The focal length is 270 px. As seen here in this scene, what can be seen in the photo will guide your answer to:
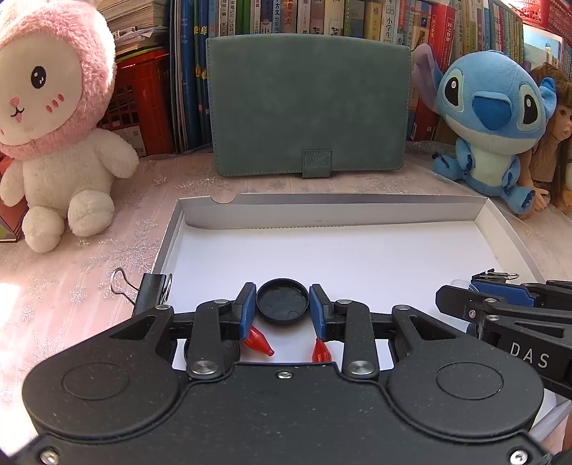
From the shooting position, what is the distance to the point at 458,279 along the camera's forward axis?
0.605 ft

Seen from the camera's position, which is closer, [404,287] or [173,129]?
[404,287]

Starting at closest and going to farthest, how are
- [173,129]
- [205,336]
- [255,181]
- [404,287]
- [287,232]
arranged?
[205,336]
[404,287]
[287,232]
[255,181]
[173,129]

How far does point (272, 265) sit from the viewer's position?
0.637 feet

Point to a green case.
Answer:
(307, 107)

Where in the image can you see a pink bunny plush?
(54, 125)

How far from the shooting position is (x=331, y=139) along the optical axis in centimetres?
26.6

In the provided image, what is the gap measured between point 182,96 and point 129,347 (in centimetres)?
30.1

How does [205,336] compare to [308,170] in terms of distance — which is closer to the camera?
[205,336]

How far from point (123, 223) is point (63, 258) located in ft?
0.24

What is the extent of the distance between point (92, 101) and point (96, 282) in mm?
152

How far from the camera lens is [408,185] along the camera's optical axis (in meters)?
0.28

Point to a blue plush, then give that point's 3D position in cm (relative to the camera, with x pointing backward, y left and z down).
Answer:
(493, 118), at (-19.9, -22.1, -11.3)

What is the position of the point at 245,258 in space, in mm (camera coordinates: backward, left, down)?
(-199, 30, 24)

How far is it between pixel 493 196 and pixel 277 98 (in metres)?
0.30

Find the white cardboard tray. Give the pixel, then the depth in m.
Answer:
(333,209), 0.215 m

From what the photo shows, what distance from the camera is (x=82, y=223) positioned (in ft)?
0.62

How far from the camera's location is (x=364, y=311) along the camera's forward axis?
0.310 ft

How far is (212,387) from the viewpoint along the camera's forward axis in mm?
52

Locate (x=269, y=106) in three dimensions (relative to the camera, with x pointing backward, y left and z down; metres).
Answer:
(-0.242, 0.014, -0.116)

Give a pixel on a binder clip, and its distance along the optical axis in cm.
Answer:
(150,289), 13.7 cm

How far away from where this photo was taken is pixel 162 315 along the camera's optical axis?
8.7 cm

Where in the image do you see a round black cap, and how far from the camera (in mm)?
(282, 301), 163 mm
